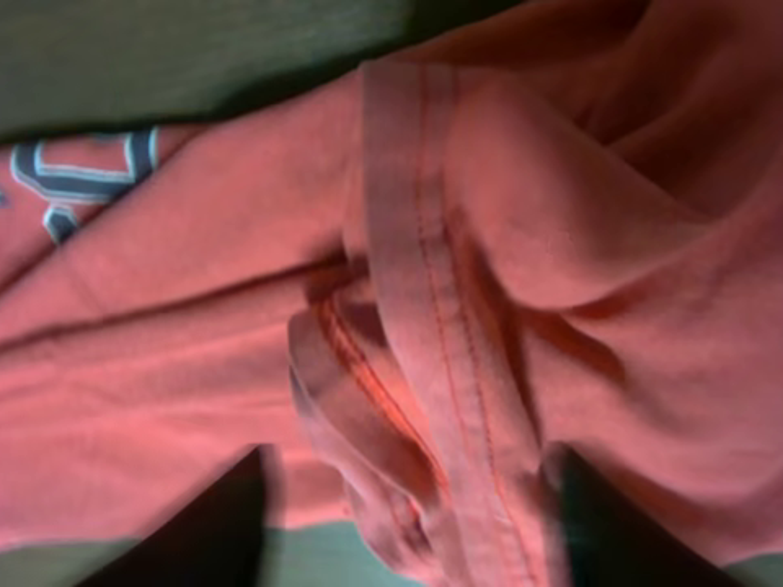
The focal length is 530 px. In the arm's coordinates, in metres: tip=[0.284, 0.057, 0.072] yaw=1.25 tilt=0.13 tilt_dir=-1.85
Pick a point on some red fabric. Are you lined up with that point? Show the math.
Red fabric: at (508, 237)
Going straight down, the gripper lands at: (431, 370)
Error right in the image ≈ 0.016 m
Error up in the image ≈ 0.033 m
Image right, in the arm's axes = (cos(yaw), sin(yaw)) = (cos(1.25), sin(1.25)) = (0.315, 0.949)
Image up, in the arm's axes = (-sin(yaw), cos(yaw)) = (-0.949, 0.315)
Move = error right * image right + error up * image up = 0.016 * (0.315, 0.949) + 0.033 * (-0.949, 0.315) = (-0.026, 0.026) m
New position = tip + move = (0.284, 0.057) + (-0.026, 0.026) = (0.258, 0.083) m
Distance to move = sqrt((-0.026)^2 + 0.026^2) = 0.037 m
Lined up (within 0.02 m)? 0.037 >= 0.02, so no
